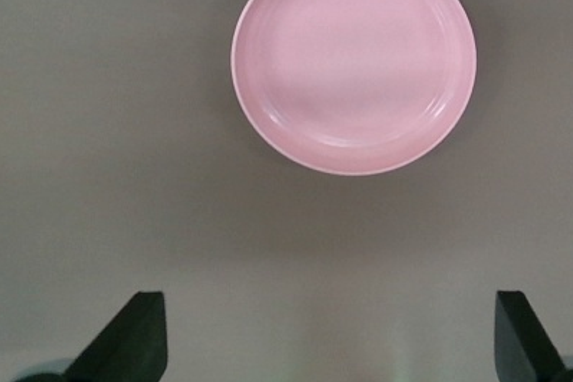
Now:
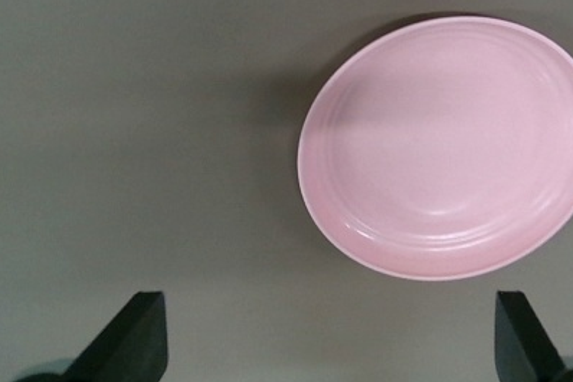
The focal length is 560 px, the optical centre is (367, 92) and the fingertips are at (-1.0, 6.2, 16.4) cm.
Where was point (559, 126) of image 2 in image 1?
[442, 38]
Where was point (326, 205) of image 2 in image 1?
[262, 113]
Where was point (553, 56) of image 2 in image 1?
out of view
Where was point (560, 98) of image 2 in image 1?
[438, 13]
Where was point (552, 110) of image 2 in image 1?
[434, 24]
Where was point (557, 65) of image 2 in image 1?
out of view
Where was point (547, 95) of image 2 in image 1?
[428, 12]
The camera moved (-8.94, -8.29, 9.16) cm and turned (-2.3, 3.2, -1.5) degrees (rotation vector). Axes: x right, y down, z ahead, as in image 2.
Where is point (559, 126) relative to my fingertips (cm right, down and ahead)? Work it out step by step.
In image 1: (442, 38)
Lens distortion: small
Corrected for the turn = (442, 38) rotated by (2.3, -3.2, 1.5) degrees = (412, 17)
Shift in x = 412 - 559 = -147 px
Pixels from centre = 412 - 367 = 45 px
Depth = (focal length · move right - pixels from centre · move ahead) / shift = (560 · (-8.94) - 45 · 9.16) / (-147) = (-5006.4 - 412.2) / (-147) = -5418.6 / (-147) = 36.9 cm
Right of the camera = (x - centre x) · depth / focal length = (559 - 367) · 36.9 / 560 = 12.7 cm
Down from the camera = (y - centre y) · depth / focal length = (126 - 92) · 36.9 / 560 = 2.2 cm
From the fingertips = (right, down, depth) - fingertips = (12.7, 2.2, 36.9) - (-1.0, 6.2, 16.4) = (13.7, -4.0, 20.5) cm
Between the fingers? no
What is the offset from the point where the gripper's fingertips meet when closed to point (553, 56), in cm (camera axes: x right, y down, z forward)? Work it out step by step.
In image 1: out of view, so can't triangulate
Depth ≈ 34.3 cm
Right of the camera = (x - centre x) · depth / focal length = (553 - 367) · 34.3 / 560 = 11.4 cm
Down from the camera = (y - centre y) · depth / focal length = (56 - 92) · 34.3 / 560 = -2.2 cm
From the fingertips = (right, down, depth) - fingertips = (11.4, -2.2, 34.3) - (-1.0, 6.2, 16.4) = (12.4, -8.4, 17.9) cm
Between the fingers? no
